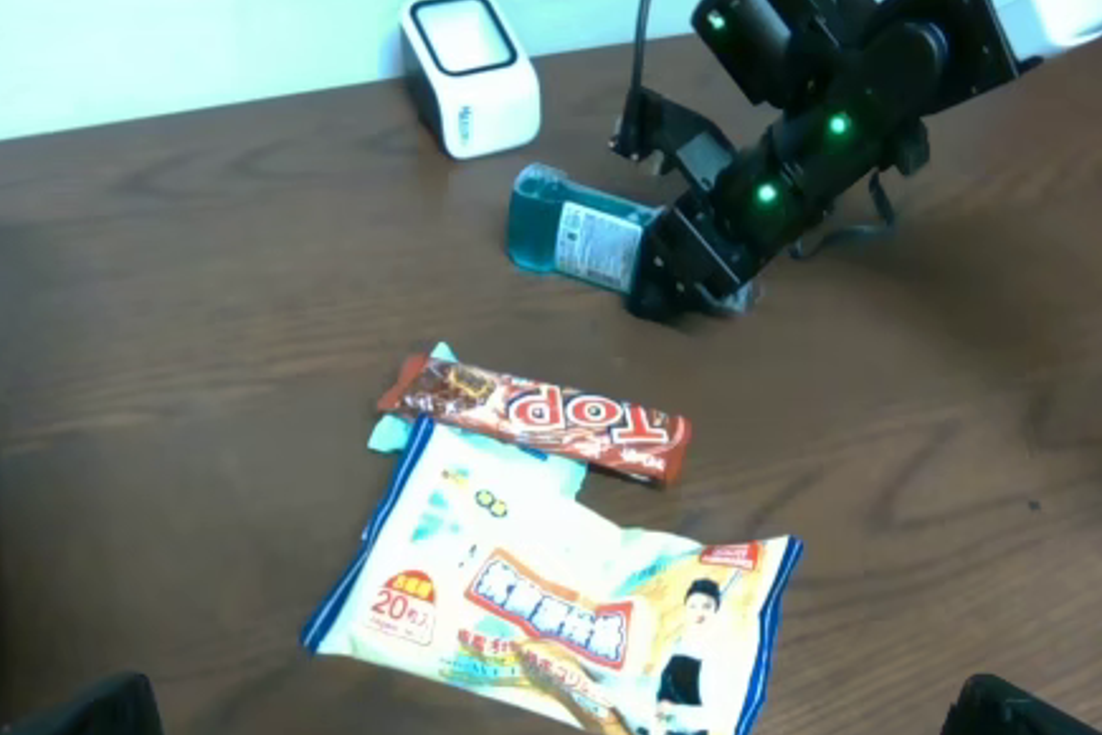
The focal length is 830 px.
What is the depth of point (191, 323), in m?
0.553
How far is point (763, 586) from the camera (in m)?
0.400
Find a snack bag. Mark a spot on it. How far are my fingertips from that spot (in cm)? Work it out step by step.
Where the fingertips would meet: pixel (537, 720), depth ≈ 9.5 cm
Snack bag: pixel (599, 622), depth ≈ 39.9 cm
Ahead = object depth - fingertip depth = 39.9 - 9.5 = 30.4 cm
Right of the fingertips ≈ 2.7 cm
Down from the fingertips ≈ 5.9 cm
Distance = √(ahead² + right² + down²) = √(30.4² + 2.7² + 5.9²) = 31.1 cm
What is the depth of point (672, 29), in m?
0.847
